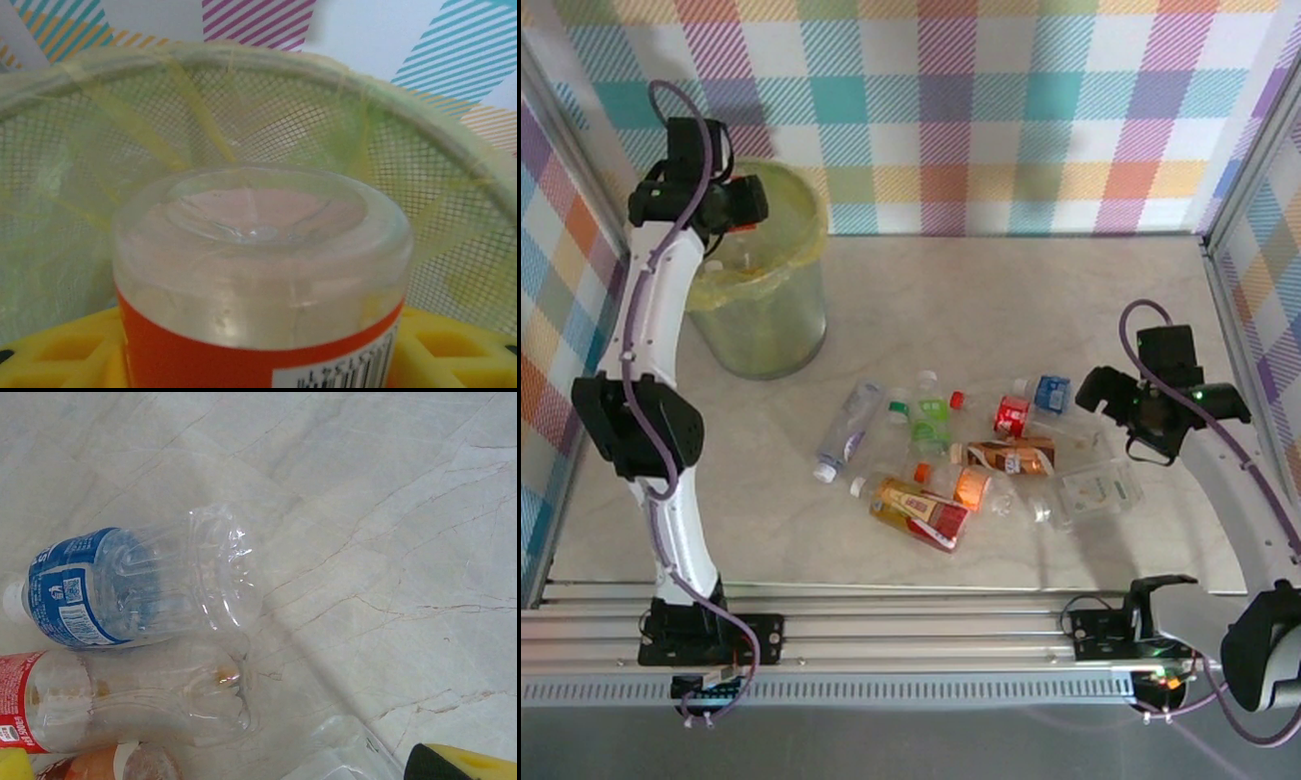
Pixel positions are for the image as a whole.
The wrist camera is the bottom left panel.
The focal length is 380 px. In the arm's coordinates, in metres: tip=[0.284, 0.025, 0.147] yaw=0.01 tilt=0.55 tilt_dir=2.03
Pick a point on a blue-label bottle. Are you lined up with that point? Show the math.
Blue-label bottle: pixel (136, 584)
Where the gripper would land: (276, 689)
Offset right in the image ~ -0.057 m
Offset up in the image ~ 0.057 m
Image right, in the arm's axes = (cos(yaw), sin(yaw)) = (cos(0.01), sin(0.01)) = (1.000, 0.010)
Image up, in the arm's axes = (-sin(yaw), cos(yaw)) = (-0.010, 1.000)
Move = offset right * image right + offset up * image up = -0.057 * (1.000, 0.010) + 0.057 * (-0.010, 1.000) = (-0.058, 0.056) m
Target = tip + move = (0.284, 0.025) + (-0.058, 0.056) = (0.226, 0.081) m
Distance to move = sqrt((-0.058)**2 + 0.056**2) = 0.081 m
Lined up (within 0.02 m)? 0.081 >= 0.02, so no
